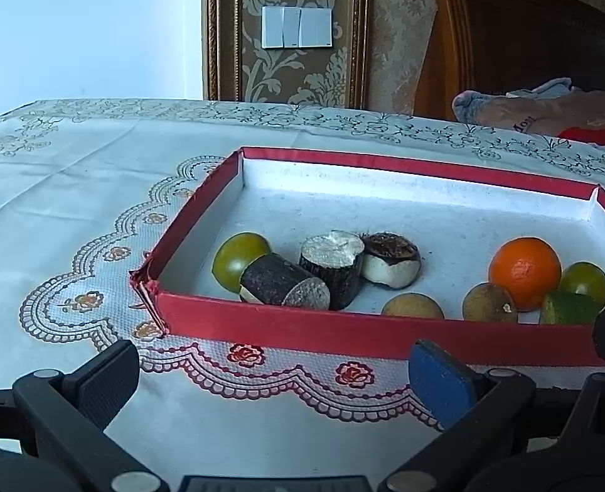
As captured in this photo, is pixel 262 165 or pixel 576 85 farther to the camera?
pixel 576 85

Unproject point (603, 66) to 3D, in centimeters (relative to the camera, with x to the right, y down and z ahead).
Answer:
(139.6, -80.3, 171.8)

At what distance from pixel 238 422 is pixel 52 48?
0.84 m

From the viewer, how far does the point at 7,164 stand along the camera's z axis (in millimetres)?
424

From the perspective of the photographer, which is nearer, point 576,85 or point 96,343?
point 96,343

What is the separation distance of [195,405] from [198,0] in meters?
0.83

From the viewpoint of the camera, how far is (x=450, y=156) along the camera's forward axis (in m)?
0.48

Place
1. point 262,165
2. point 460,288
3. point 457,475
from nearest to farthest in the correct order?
point 457,475 → point 460,288 → point 262,165

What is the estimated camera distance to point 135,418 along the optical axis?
7.08 inches

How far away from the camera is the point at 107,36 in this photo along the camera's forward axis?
0.78 metres

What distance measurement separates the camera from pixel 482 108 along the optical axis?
1.09m

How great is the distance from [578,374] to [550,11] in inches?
66.30

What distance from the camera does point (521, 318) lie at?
0.788 ft

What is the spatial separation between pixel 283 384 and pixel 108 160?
1.082 feet

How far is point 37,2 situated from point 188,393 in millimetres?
836

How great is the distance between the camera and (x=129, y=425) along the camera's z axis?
177mm

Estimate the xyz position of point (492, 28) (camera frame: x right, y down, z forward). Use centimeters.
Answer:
(56.7, -62.8, 119.1)

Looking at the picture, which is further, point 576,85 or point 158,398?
point 576,85

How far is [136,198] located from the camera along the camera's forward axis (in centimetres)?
36.4

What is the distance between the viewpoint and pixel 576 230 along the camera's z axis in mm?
345

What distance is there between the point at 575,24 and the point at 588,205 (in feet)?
5.47

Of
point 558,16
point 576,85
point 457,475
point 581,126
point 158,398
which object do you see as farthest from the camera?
point 576,85

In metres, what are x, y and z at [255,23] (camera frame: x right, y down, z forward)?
(-0.092, -0.451, 0.878)
